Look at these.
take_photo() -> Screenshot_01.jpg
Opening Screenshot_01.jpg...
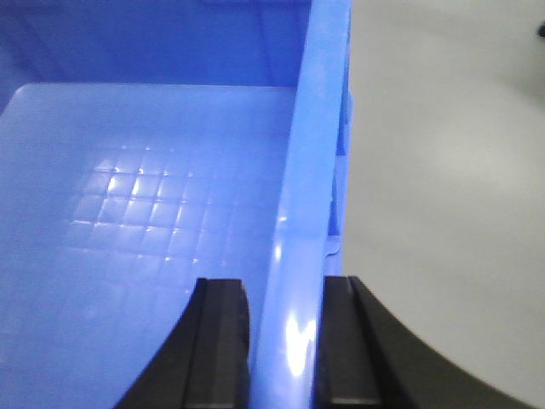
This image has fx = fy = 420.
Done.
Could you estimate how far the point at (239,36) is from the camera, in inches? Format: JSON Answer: {"result_in": 12.6}
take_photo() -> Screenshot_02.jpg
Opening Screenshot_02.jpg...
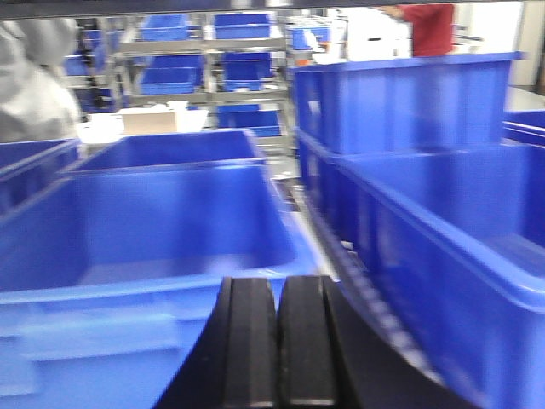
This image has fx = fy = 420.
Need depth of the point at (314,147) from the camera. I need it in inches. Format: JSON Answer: {"result_in": 34.2}
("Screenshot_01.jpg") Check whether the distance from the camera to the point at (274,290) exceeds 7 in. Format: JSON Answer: {"result": false}
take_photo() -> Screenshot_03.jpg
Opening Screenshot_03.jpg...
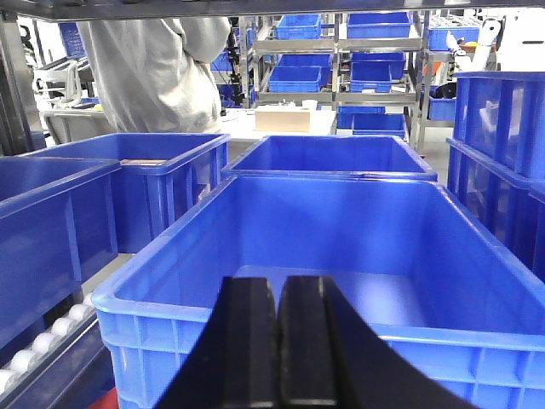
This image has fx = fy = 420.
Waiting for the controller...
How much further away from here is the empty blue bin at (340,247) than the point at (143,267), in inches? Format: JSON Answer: {"result_in": 12.6}
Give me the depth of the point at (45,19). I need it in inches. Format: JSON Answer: {"result_in": 35.8}
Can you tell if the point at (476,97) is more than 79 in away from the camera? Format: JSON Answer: {"result": false}
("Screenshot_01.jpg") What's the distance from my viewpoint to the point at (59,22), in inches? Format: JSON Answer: {"result_in": 14.6}
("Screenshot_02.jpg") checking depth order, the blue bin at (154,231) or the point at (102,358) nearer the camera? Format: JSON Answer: {"result": "point at (102,358)"}
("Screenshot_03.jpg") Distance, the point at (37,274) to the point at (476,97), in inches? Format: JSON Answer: {"result_in": 32.0}
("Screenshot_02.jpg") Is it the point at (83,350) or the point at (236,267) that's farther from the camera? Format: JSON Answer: {"result": "point at (236,267)"}
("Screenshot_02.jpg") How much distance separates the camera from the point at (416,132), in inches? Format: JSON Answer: {"result_in": 29.0}
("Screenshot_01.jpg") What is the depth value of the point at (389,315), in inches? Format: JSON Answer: {"result_in": 3.7}
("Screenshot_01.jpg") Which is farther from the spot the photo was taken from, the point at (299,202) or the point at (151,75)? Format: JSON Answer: {"result": "point at (151,75)"}
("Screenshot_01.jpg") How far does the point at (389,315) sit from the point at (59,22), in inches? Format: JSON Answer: {"result_in": 15.3}
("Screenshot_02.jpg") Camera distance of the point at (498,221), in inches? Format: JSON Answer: {"result_in": 28.7}
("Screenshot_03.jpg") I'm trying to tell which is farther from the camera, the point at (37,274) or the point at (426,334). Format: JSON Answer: {"result": "point at (37,274)"}
